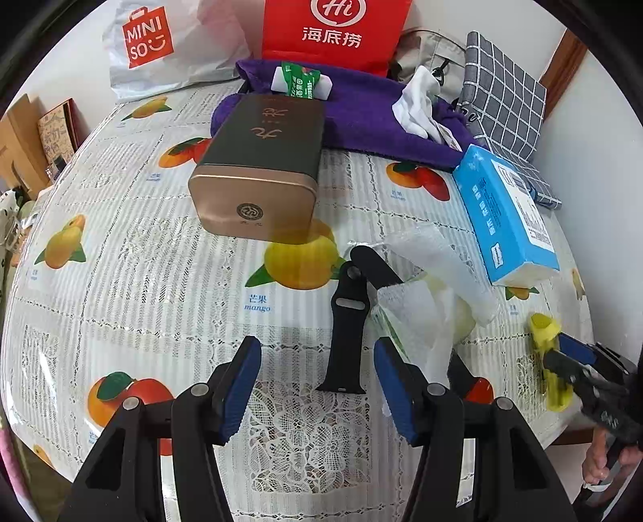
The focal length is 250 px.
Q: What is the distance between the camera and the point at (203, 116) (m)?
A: 0.240 metres
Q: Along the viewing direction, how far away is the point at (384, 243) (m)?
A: 0.201 metres
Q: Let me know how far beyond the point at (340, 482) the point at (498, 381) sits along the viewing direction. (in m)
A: 0.046 metres
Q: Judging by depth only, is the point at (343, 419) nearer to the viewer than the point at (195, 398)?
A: no
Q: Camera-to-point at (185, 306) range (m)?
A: 0.151 metres
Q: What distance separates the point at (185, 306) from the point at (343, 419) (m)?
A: 0.129 metres
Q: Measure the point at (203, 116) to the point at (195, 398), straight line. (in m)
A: 0.320 metres
